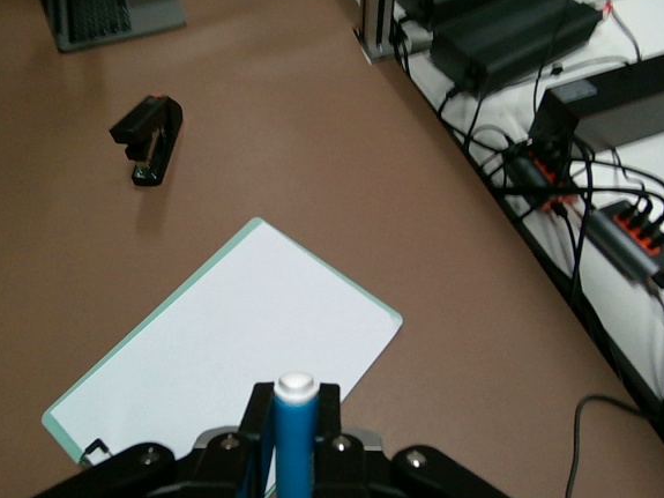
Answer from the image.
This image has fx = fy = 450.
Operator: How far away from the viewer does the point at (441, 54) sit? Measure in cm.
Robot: 68.9 cm from the camera.
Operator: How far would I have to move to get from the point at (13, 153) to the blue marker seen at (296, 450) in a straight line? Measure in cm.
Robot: My estimate is 67.5 cm.
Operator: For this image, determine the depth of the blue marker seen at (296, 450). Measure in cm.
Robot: It's 14.8 cm away.
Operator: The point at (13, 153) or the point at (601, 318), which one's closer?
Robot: The point at (601, 318) is the nearer one.
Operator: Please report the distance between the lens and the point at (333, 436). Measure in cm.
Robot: Roughly 12.2 cm from the viewpoint.
